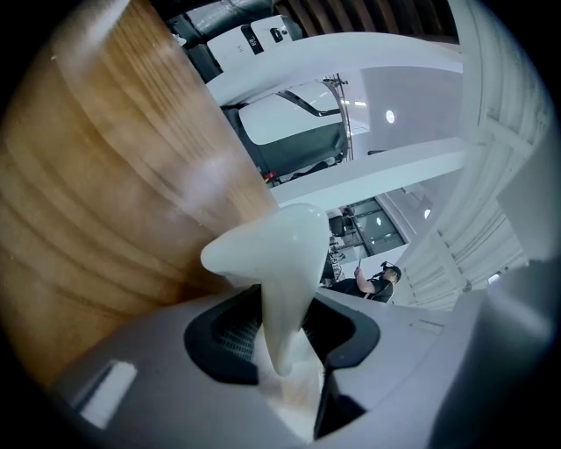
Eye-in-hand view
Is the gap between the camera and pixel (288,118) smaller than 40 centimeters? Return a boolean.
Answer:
False
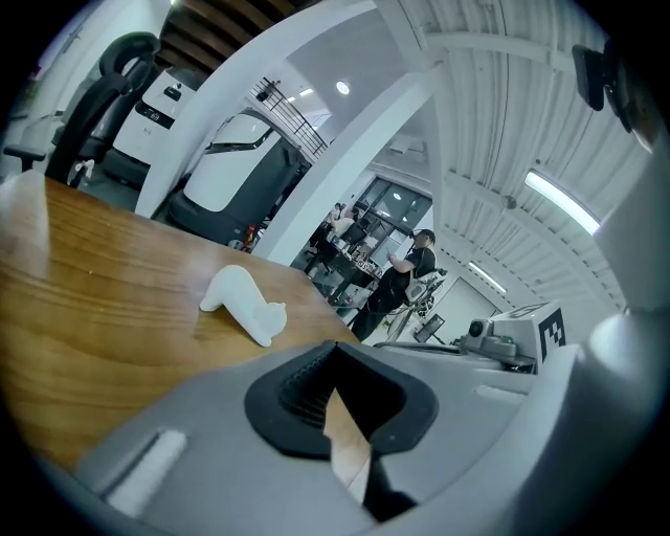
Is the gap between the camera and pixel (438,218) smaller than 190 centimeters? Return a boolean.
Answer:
False
